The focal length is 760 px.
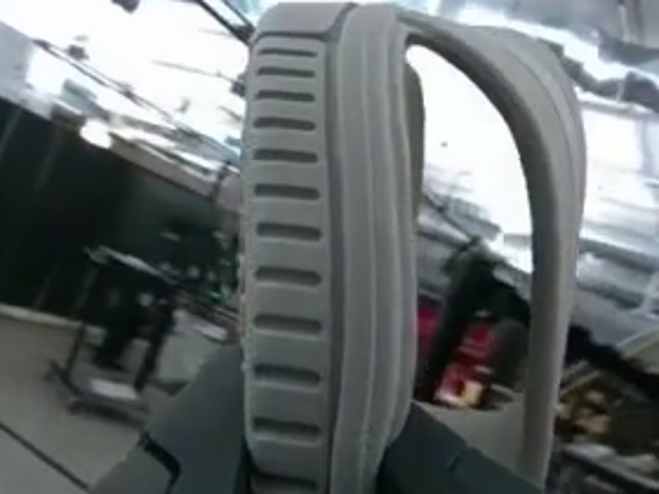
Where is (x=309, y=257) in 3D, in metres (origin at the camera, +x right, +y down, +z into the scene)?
(-0.002, 0.001, 0.082)

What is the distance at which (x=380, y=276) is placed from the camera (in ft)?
0.271

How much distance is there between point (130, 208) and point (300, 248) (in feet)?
16.410

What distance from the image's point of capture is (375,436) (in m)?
0.076

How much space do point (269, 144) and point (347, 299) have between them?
19 millimetres

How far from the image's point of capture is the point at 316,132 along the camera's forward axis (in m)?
0.084

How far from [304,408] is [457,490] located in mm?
17

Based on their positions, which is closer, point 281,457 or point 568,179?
point 281,457

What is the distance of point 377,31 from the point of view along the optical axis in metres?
0.089

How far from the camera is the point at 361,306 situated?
8.1 cm

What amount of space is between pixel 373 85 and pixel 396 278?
0.022 metres

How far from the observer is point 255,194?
8.3 centimetres

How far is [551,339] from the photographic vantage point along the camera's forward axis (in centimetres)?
12.4

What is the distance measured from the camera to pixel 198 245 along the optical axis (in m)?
4.998

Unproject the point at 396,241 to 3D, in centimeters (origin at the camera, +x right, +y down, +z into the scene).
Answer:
(0.7, -0.1, 8.4)

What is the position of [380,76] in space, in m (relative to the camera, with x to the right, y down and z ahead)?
(0.005, -0.019, 0.087)

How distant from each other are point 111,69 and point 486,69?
473.0cm

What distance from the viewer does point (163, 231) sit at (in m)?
4.951
